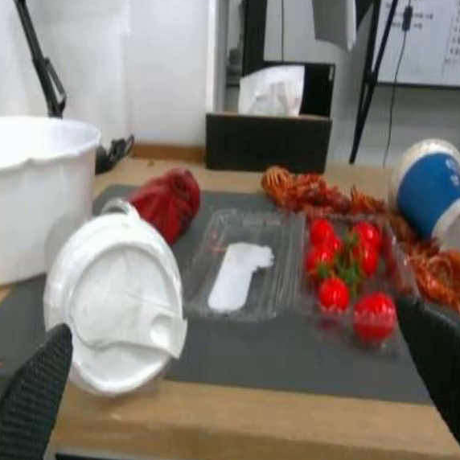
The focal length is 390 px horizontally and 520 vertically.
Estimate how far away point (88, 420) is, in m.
0.253
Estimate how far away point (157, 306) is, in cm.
24.2
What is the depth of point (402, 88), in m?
2.533
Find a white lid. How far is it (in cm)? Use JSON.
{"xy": [114, 314], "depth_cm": 23.5}
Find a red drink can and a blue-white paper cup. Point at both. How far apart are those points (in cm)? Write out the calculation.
Red drink can: pixel (166, 203), depth ≈ 43.4 cm
Blue-white paper cup: pixel (440, 198), depth ≈ 42.2 cm
Gap across the image ≈ 29.8 cm
Depth gap = 43.4 - 42.2 = 1.2 cm
Straight-line distance = √(gap across the image² + depth gap²) = √(29.8² + 1.2²) = 29.8 cm
